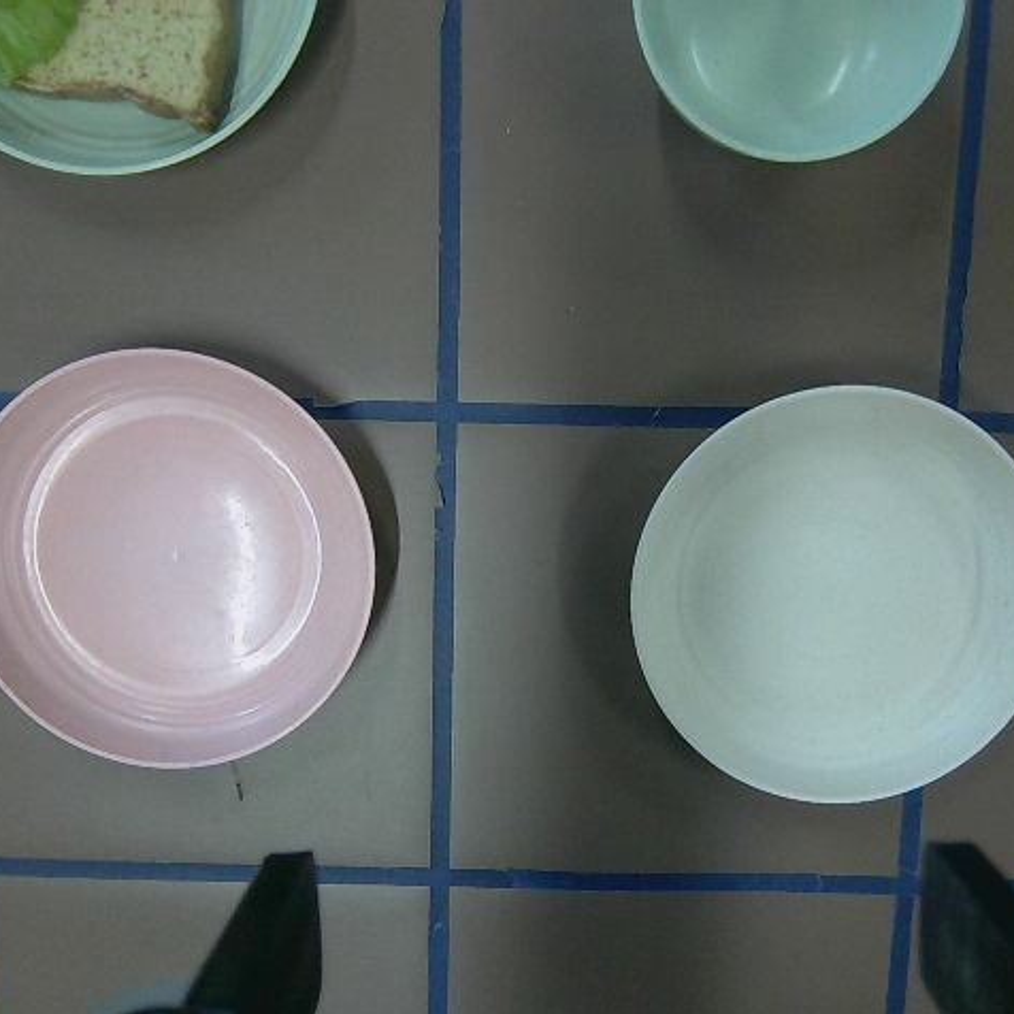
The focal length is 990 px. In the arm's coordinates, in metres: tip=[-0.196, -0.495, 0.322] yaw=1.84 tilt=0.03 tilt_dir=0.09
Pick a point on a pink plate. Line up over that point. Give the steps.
Pink plate: pixel (162, 544)
Spot straight below the gripper: (564, 541)
Error right in the picture ≈ -0.200 m
Error up in the picture ≈ 0.000 m
Picture right, in the arm's axes = (cos(yaw), sin(yaw)) = (cos(1.84), sin(1.84)) = (-0.266, 0.964)
Picture up, in the arm's axes = (-sin(yaw), cos(yaw)) = (-0.964, -0.266)
Move = error right · picture right + error up · picture up = -0.200 · (-0.266, 0.964) + 0.000 · (-0.964, -0.266) = (0.053, -0.193) m
New position = tip + move = (-0.196, -0.495) + (0.053, -0.193) = (-0.143, -0.688) m
Distance to move = √(0.053² + (-0.193)²) = 0.200 m
Lined up before moving (within 0.02 m)? 0.200 ≥ 0.02, so no
